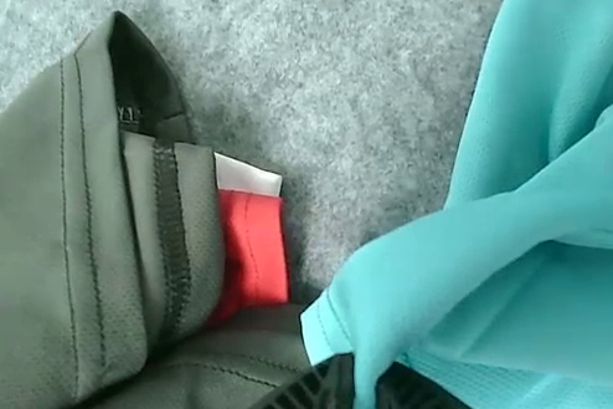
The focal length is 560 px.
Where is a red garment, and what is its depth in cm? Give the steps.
Position in the image: (250, 254)
Opposite edges: (250, 306), (253, 166)
Apparent span = √((253 − 250)² + (306 − 166)²) = 140 px
Real span ≈ 4.8 cm
Distance from the camera = focal length × real span ÷ apparent span = 560 × 4.8 ÷ 140 = 19.2 cm
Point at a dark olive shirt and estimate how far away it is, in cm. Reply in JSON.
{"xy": [83, 259], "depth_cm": 15.6}
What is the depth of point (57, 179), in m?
0.168
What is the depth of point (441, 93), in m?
0.182
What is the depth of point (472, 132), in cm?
15.4
